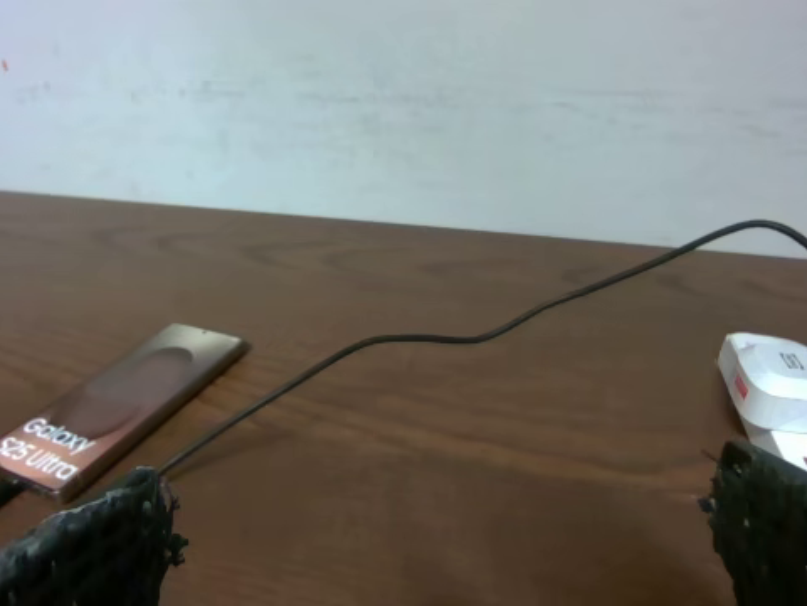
Where is the phone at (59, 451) left-right relative to the gripper fingers, and how far? A rough figure will do.
Answer:
21 centimeters left.
How far should I advance the hand so its fingertips are level with the phone? A rough figure will do.
Answer:
18 centimeters.
Should the TCP slide left or right to align with the white plug at (799, 394)?
Answer:
Right.
how much further forward from the jaw tips to the white plug at (799, 394)
A rough figure will do.
Answer:
18 centimeters.
